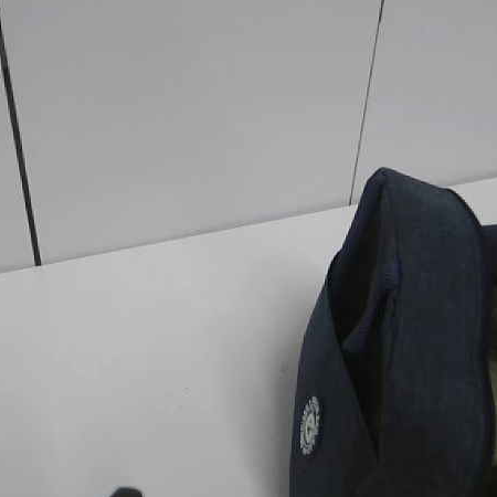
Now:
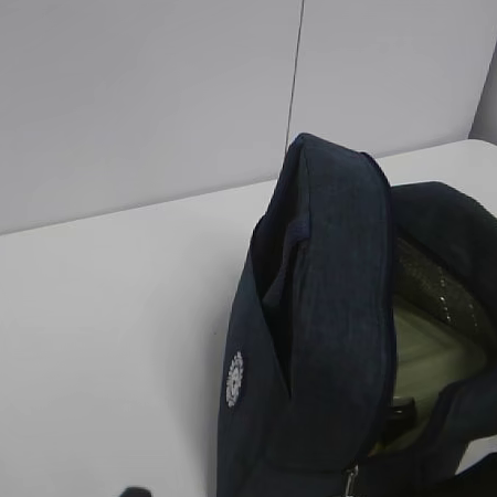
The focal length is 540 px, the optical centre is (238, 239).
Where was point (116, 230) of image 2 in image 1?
[184, 256]
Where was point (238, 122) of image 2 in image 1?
[307, 148]
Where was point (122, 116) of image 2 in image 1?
[193, 143]
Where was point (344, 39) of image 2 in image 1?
[420, 65]
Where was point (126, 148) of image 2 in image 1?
[196, 174]
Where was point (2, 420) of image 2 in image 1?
[73, 450]
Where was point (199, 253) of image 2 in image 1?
[266, 283]
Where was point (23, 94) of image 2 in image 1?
[101, 122]
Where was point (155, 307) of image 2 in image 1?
[222, 339]
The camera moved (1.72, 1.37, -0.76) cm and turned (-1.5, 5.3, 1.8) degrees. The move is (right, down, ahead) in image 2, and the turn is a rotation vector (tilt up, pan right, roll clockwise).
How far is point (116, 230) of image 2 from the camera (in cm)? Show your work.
In image 1: (184, 256)
Lens distortion: small
Without the rotation = (184, 256) rotated by (1.5, -5.3, -1.8) degrees = (133, 244)
Shift in x = 133 - 116 = 17 px
Pixels from centre = 133 - 238 = -105 px
Depth = (focal length × move right - pixels from centre × move ahead) / shift = (540 × 1.72 - (-105) × (-0.76)) / 17 = (928.8 - 79.8) / 17 = 849 / 17 = 49.9 cm
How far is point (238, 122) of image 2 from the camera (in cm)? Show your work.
In image 1: (307, 148)
Lens distortion: small
Without the rotation = (307, 148) rotated by (1.5, -5.3, -1.8) degrees = (254, 133)
Shift in x = 254 - 238 = 16 px
Pixels from centre = 254 - 238 = 16 px
Depth = (focal length × move right - pixels from centre × move ahead) / shift = (540 × 1.72 - 16 × (-0.76)) / 16 = (928.8 - (-12.16)) / 16 = 940.96 / 16 = 58.8 cm
